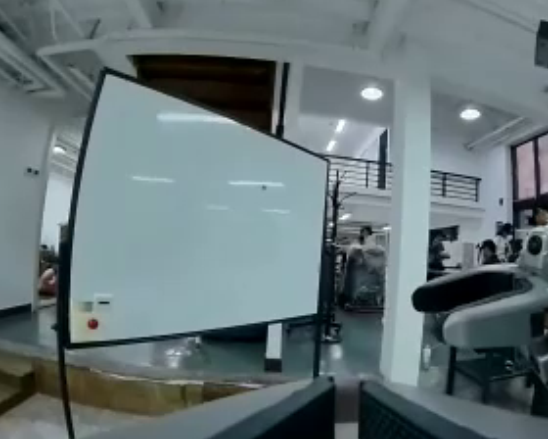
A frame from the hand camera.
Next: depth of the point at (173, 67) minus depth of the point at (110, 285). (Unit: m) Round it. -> 1.6 meters
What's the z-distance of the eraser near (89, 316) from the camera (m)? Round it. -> 0.8 meters
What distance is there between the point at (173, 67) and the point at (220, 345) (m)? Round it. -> 2.5 meters
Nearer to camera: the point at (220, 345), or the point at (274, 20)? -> the point at (274, 20)
